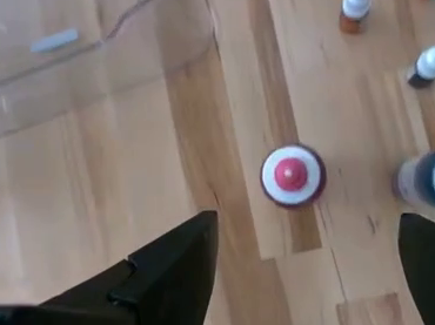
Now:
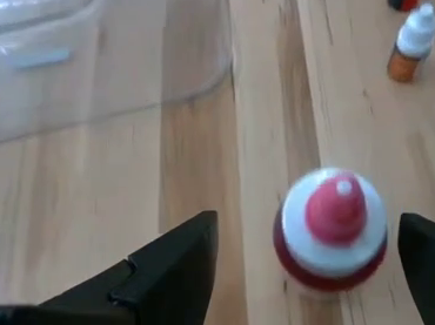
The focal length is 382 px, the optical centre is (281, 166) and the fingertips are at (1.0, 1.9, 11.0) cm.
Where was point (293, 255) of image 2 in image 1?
[270, 195]
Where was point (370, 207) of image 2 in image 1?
[310, 168]
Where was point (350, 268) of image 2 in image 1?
[304, 198]
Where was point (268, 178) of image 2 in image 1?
[254, 122]
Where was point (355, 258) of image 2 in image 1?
[305, 194]
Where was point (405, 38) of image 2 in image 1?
[347, 6]
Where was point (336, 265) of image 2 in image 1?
[295, 198]
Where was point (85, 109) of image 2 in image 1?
[105, 84]
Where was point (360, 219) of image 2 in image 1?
[305, 181]
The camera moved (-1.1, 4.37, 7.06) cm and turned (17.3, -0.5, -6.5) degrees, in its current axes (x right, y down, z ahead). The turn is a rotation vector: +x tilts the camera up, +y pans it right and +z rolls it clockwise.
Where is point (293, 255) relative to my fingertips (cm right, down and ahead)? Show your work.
Same point in image 1: (270, 195)
Lens distortion: small
With the camera's turn undone = (270, 195) rotated by (-17.3, 0.5, 6.5) degrees = (262, 316)
Parallax in y = 316 - 255 = 61 px
Pixels from centre = 316 - 166 = 150 px
Depth = (focal length · move down - pixels from centre · move ahead) / parallax = (382 · 4.37 - 150 · 7.06) / 61 = (1669.34 - 1059) / 61 = 610.34 / 61 = 10.0 cm
Right of the camera = (x - centre x) · depth / focal length = (293 - 281) · 10.0 / 382 = 0.3 cm
Down from the camera = (y - centre y) · depth / focal length = (255 - 166) · 10.0 / 382 = 2.3 cm
Offset = (right, down, depth) - fingertips = (0.3, 2.3, 10.0) - (1.0, 1.9, 11.0) = (-0.7, 0.4, -1.0) cm
Between the fingers? yes
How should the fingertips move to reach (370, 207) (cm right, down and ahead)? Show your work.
Same point in image 1: (310, 168)
Lens distortion: small
With the camera's turn undone = (310, 168) rotated by (-17.3, 0.5, 6.5) degrees = (308, 291)
Parallax in y = 291 - 207 = 84 px
Pixels from centre = 291 - 166 = 125 px
Depth = (focal length · move down - pixels from centre · move ahead) / parallax = (382 · 4.37 - 125 · 7.06) / 84 = (1669.34 - 882.5) / 84 = 786.84 / 84 = 9.4 cm
Right of the camera = (x - centre x) · depth / focal length = (370 - 281) · 9.4 / 382 = 2.2 cm
Down from the camera = (y - centre y) · depth / focal length = (207 - 166) · 9.4 / 382 = 1.0 cm
Offset = (right, down, depth) - fingertips = (2.2, 1.0, 9.4) - (1.0, 1.9, 11.0) = (1.2, -0.9, -1.6) cm
Between the fingers? maybe
